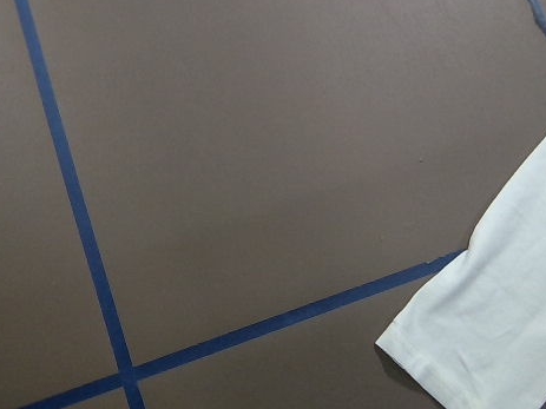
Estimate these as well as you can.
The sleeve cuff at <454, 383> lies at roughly 29.9 cm from the camera.
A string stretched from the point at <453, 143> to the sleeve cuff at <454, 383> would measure 13.5 cm.
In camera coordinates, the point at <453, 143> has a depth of 31.4 cm.
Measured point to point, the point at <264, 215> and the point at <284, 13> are 11.5 cm apart.
